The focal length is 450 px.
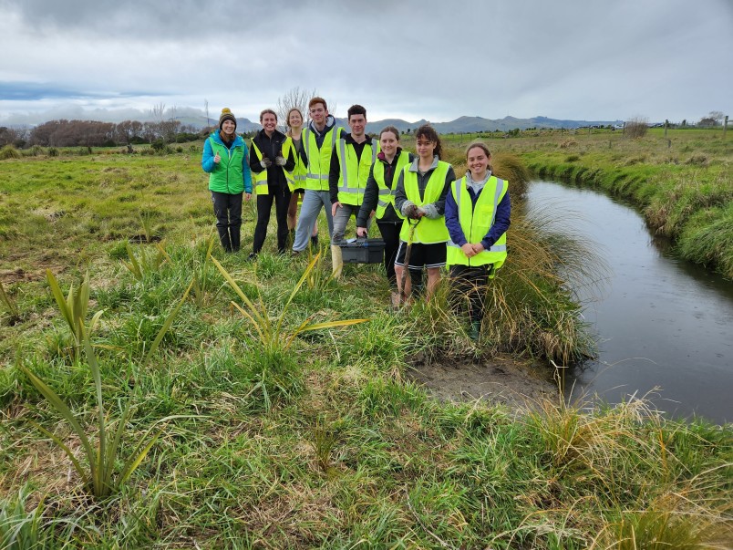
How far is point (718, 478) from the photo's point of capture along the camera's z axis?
2637mm

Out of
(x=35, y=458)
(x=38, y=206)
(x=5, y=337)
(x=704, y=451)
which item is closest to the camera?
(x=35, y=458)

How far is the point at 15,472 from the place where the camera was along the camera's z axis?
2.31 m

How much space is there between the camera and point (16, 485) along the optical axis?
2219 millimetres

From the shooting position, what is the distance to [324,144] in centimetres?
531

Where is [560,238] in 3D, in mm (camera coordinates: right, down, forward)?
(2799, -527, 6461)

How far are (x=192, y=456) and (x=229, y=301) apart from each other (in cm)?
207

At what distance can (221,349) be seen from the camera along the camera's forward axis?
3.37 meters

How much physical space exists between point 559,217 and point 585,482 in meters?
4.84

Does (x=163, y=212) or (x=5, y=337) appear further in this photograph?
(x=163, y=212)

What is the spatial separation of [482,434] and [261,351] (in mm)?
1665

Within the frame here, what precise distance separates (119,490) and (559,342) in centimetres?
410

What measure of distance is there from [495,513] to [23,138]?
218 feet

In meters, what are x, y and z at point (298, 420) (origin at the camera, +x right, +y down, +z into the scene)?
(-0.44, 0.93, 2.88)

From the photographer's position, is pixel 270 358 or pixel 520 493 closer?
pixel 520 493

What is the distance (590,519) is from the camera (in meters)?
2.28

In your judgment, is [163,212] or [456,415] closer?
[456,415]

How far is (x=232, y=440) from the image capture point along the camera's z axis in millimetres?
2650

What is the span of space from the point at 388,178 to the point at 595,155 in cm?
2188

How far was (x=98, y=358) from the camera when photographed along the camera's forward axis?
308 centimetres

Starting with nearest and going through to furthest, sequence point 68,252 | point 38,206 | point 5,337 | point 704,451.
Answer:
point 704,451 < point 5,337 < point 68,252 < point 38,206

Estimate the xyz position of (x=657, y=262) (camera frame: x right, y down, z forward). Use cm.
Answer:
(548, -24, 841)

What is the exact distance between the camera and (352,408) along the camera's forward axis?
3.05m
